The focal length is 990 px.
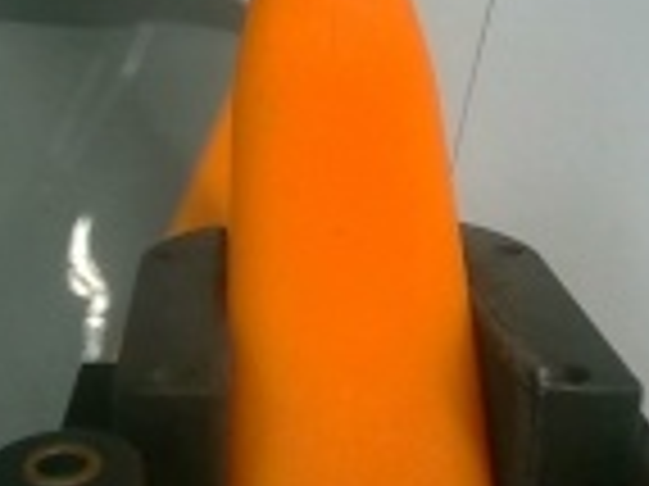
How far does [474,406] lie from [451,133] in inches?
4.13

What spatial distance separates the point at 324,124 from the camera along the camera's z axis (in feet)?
0.332

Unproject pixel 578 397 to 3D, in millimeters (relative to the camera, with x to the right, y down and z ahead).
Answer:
(19, 12, 77)

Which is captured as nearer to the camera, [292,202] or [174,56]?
[292,202]

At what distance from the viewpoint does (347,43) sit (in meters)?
0.110

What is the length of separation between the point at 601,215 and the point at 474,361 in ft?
0.319

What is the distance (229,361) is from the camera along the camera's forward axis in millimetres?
81

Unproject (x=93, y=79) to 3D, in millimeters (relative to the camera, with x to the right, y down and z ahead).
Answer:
(-44, -31, 185)

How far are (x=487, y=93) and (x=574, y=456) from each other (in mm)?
122

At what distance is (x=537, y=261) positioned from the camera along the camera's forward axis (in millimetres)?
100

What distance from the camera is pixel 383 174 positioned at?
97 millimetres

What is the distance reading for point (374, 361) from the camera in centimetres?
8.5

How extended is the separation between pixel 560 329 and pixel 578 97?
0.115 metres

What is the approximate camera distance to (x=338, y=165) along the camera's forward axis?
0.318 feet

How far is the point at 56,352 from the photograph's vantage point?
15.7 cm

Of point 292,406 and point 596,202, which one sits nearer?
point 292,406

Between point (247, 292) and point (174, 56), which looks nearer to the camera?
point (247, 292)

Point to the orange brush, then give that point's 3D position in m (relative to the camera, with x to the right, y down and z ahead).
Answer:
(338, 165), at (0.001, -0.007, 0.097)
